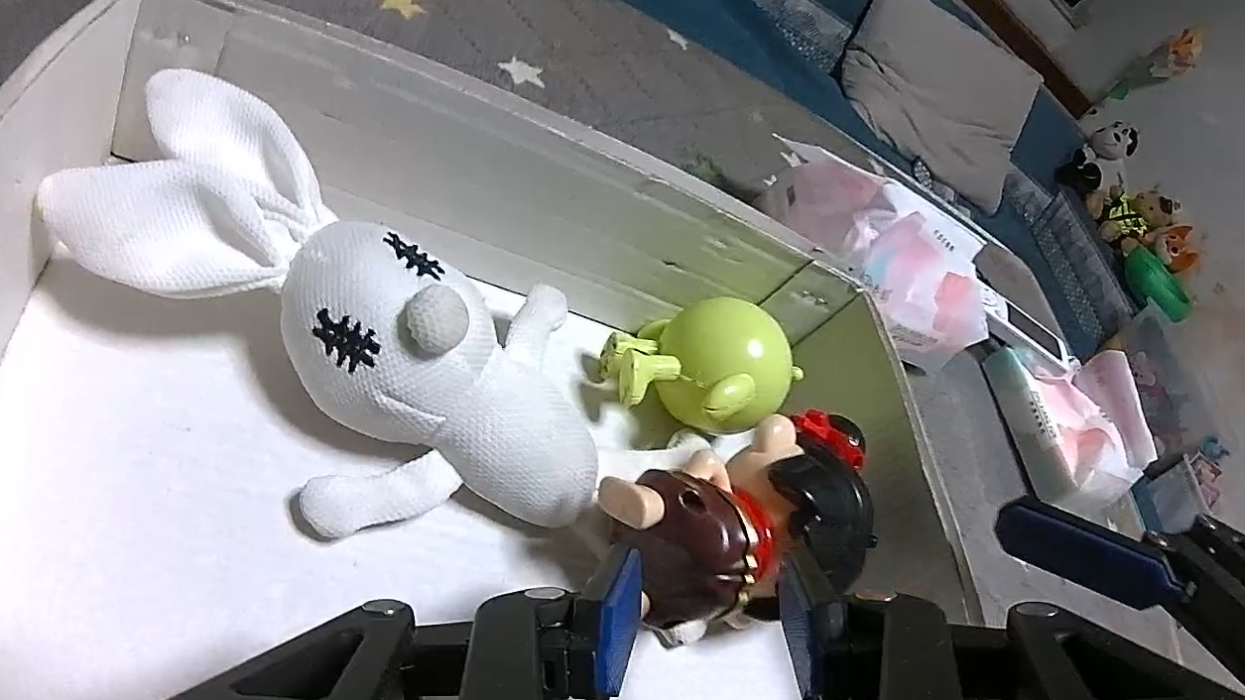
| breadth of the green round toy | 6.3 centimeters |
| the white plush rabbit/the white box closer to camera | The white plush rabbit |
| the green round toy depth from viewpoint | 24.8 centimeters |
